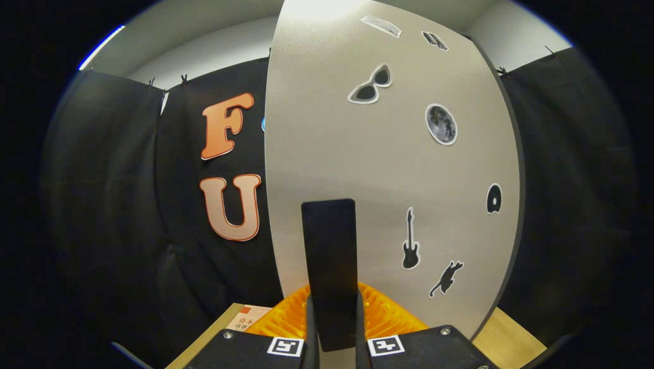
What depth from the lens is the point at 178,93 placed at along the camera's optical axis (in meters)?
0.779

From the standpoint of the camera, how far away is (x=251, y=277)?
0.719m

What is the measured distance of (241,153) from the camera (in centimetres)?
73.4

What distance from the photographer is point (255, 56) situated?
784 millimetres

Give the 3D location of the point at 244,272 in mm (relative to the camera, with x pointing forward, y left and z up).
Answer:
(723, 342, -400)

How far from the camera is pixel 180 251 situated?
71.0 centimetres

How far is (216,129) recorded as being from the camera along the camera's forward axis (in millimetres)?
751

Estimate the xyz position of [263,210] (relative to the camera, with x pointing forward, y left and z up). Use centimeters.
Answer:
(71.3, 22.9, -10.3)

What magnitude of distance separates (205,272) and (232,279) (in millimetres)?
139

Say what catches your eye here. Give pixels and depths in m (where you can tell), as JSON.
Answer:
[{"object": "small printed card", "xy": [248, 318], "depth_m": 0.478}, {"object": "flat dark upright handle", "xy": [330, 260]}, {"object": "shoe cabinet door", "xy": [366, 171]}]

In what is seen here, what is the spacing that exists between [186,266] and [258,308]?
1.443 feet

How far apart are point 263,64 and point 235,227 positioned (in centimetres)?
81.8

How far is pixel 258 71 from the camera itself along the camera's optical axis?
2.500 feet

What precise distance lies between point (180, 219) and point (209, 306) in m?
0.493

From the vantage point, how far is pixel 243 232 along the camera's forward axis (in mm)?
720
